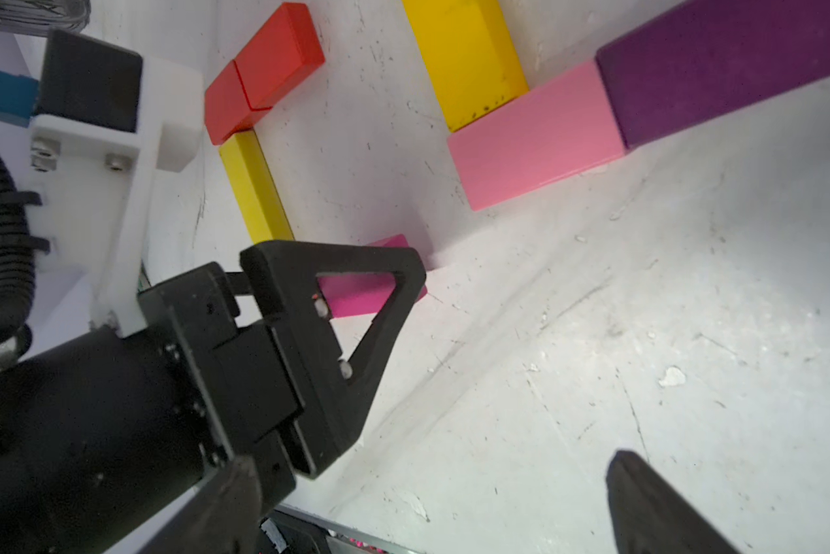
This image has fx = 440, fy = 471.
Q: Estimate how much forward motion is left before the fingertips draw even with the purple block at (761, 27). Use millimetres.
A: Still 49mm.
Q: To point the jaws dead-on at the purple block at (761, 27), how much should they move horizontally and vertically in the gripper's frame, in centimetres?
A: Move the gripper 7.6cm right and 8.1cm up.
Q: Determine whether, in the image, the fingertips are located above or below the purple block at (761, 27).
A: In the image, the fingertips are below the purple block at (761, 27).
